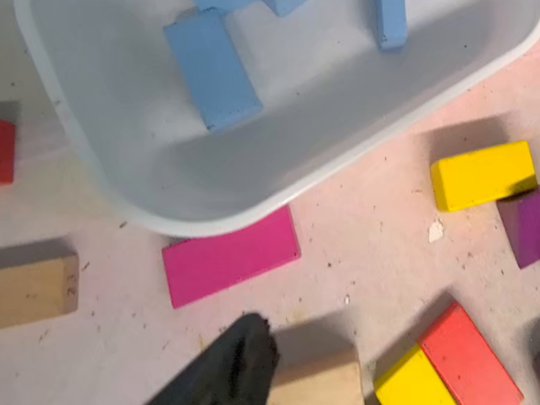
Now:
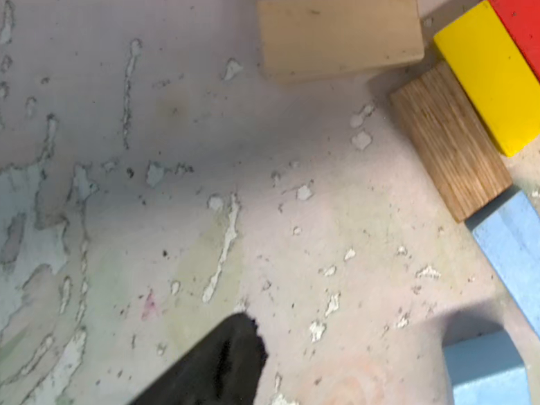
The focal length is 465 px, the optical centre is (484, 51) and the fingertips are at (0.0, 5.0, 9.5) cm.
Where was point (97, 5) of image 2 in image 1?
[85, 399]
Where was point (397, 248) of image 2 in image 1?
out of view
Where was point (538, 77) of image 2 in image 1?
out of view
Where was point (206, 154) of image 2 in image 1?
out of view
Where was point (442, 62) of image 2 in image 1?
out of view
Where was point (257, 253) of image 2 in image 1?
out of view
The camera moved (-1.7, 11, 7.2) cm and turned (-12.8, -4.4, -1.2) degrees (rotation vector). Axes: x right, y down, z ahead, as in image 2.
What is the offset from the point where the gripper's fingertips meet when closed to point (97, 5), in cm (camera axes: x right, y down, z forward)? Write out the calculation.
In image 1: (85, 399)
Lens distortion: small, but non-square pixels can throw off triangulation
Depth by eye ≈ 18.2 cm
Right of the camera = (x − centre x) × depth ÷ focal length = (97 − 484) × 18.2 ÷ 465 = -15.1 cm
Down from the camera = (y − centre y) × depth ÷ focal length = (5 − 51) × 18.2 ÷ 465 = -1.8 cm
Offset = (right, down, depth) − fingertips = (-15.1, -1.8, 18.2) − (0.0, 5.0, 9.5) = (-15.1, -6.8, 8.7) cm
If I closed now, would that point be between the fingertips? no
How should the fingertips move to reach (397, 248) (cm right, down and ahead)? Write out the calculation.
In image 1: out of view, so can't triangulate
Depth by eye ≈ 20.1 cm
Right of the camera ≈ -3.8 cm
Down from the camera ≈ 7.9 cm
Offset = (right, down, depth) − fingertips = (-3.8, 7.9, 20.1) − (0.0, 5.0, 9.5) = (-3.8, 2.9, 10.6) cm
If I closed now, would that point be between the fingertips? no
